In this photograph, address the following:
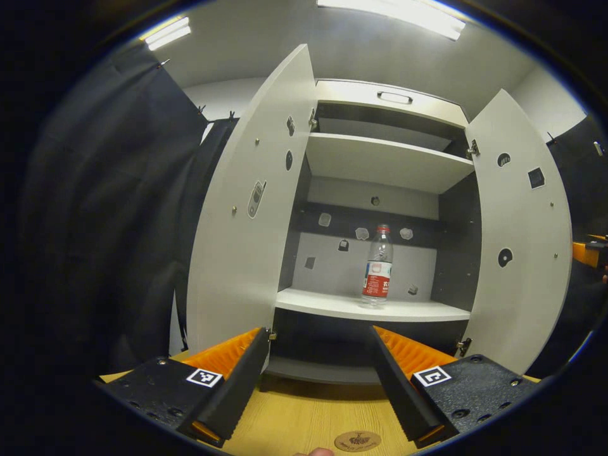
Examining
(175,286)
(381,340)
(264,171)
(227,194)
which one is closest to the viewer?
(381,340)

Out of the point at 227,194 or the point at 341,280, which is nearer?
the point at 227,194

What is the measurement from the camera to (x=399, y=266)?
1.970 ft

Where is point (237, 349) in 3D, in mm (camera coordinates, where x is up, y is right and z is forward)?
(-89, -45, 104)

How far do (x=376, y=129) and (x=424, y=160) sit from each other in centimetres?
21.1

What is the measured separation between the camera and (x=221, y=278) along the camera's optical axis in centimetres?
18.4

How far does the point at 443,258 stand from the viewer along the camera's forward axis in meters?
0.54

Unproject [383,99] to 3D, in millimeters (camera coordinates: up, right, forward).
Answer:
(412, 215, 429)

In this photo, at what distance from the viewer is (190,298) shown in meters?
0.15

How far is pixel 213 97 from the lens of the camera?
142.0 centimetres

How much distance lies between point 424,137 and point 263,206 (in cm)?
59.5

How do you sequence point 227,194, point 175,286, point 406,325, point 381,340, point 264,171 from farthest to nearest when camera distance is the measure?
1. point 175,286
2. point 406,325
3. point 264,171
4. point 227,194
5. point 381,340

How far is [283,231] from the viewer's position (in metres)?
0.37

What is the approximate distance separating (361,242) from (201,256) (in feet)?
1.81

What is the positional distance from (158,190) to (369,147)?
815 millimetres

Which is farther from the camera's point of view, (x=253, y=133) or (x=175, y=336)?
(x=175, y=336)

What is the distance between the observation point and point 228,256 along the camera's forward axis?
0.19m

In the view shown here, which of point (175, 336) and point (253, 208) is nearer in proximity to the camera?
point (253, 208)

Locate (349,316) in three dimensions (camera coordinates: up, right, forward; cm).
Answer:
(-20.6, 9.2, 37.3)

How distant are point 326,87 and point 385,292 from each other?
0.66 metres

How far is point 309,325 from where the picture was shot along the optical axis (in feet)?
1.98

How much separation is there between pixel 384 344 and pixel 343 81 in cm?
71.1

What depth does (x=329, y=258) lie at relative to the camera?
638mm
